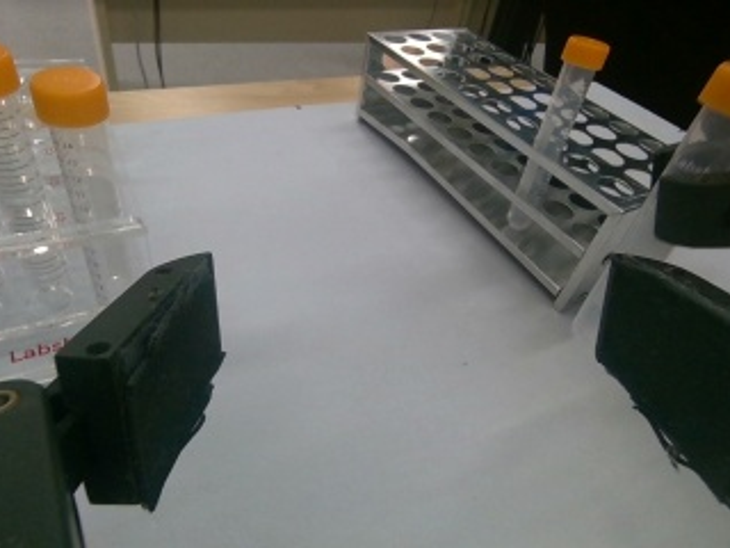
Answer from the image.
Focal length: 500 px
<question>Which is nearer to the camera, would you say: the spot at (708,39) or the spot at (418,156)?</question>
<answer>the spot at (418,156)</answer>
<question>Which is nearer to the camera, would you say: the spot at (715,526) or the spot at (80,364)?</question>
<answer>the spot at (80,364)</answer>
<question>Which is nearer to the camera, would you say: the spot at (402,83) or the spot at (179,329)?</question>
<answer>the spot at (179,329)</answer>
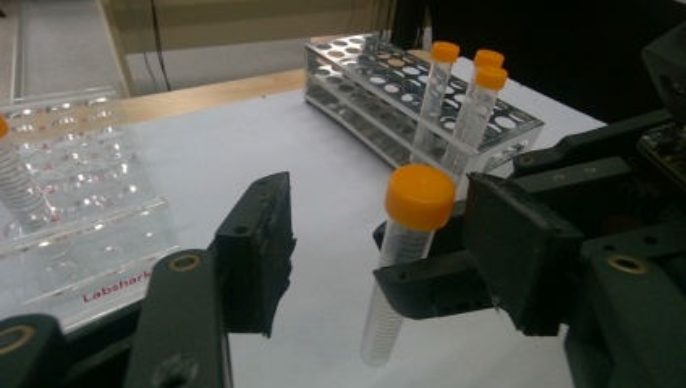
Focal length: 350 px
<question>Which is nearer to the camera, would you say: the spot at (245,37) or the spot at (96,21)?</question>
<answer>the spot at (245,37)</answer>
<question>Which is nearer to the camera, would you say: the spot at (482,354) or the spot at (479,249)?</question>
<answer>the spot at (479,249)</answer>
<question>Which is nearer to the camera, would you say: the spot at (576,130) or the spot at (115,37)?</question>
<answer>the spot at (576,130)</answer>
